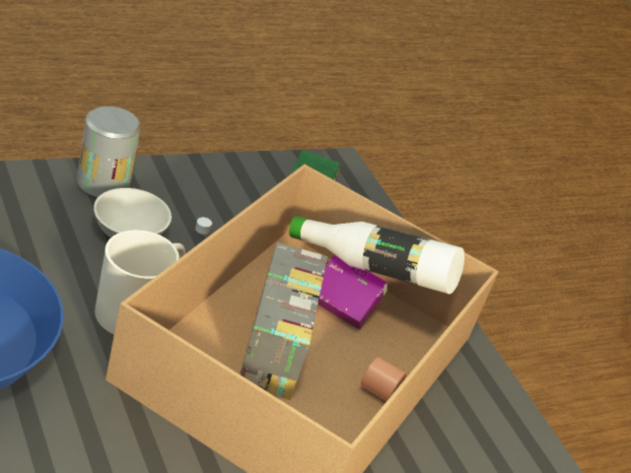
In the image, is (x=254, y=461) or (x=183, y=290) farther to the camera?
(x=183, y=290)

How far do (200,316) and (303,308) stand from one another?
0.158m

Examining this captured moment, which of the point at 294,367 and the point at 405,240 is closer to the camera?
the point at 294,367

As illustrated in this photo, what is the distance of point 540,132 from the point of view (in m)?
4.002

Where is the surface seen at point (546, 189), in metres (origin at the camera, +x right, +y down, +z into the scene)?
(0.760, -0.154, 3.707)

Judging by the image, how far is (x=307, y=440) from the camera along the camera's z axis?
117.4 cm

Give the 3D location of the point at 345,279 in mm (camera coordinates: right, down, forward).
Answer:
(39, 56, 1474)

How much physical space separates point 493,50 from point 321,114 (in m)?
1.029

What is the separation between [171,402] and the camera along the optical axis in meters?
1.258

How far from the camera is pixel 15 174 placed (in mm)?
1552

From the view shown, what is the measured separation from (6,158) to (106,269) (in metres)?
1.922

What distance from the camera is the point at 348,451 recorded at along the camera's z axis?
3.773ft

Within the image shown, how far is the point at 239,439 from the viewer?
1227 mm

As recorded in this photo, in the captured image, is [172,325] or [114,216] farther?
[114,216]

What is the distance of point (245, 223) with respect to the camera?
1.430 meters

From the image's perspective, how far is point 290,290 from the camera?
4.427 feet

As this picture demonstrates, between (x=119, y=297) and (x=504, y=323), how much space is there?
1.934 metres
